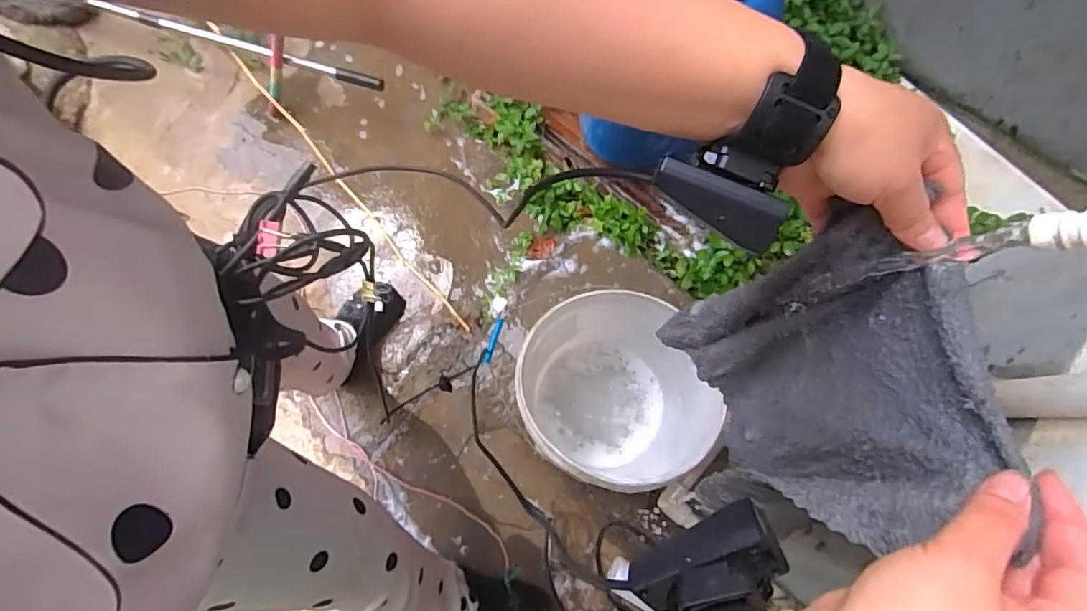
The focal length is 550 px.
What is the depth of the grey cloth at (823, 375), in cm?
41.6
